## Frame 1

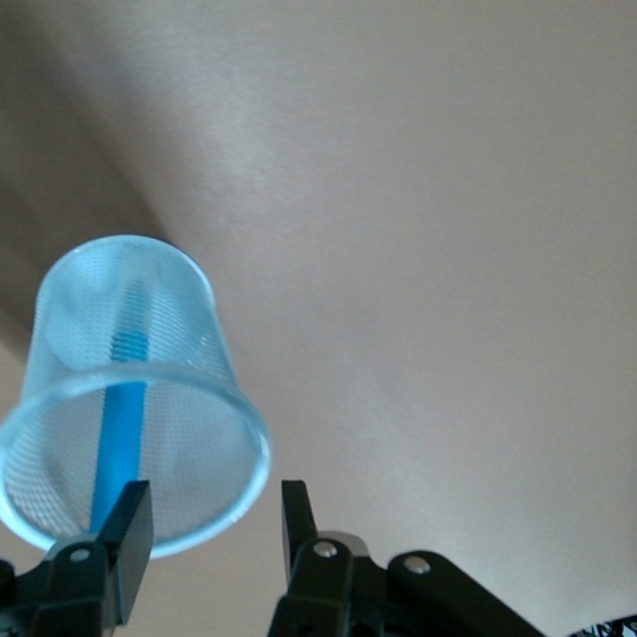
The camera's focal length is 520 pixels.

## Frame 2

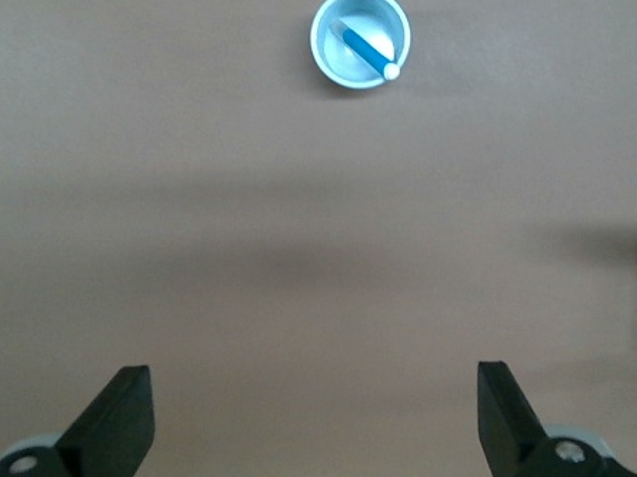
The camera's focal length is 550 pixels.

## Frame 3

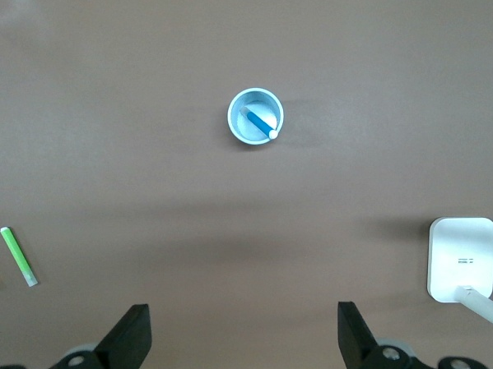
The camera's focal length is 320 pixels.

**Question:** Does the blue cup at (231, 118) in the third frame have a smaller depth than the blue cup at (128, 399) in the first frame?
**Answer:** no

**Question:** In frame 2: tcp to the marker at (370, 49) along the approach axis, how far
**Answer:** 38.4 cm

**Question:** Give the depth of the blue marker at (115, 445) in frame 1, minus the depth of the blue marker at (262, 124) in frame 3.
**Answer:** -36.6 cm

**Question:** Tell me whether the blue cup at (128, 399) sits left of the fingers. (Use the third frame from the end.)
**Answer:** yes

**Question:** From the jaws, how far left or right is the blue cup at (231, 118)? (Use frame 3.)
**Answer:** 4.1 cm to the left

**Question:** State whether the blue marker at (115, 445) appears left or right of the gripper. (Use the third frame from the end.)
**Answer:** left

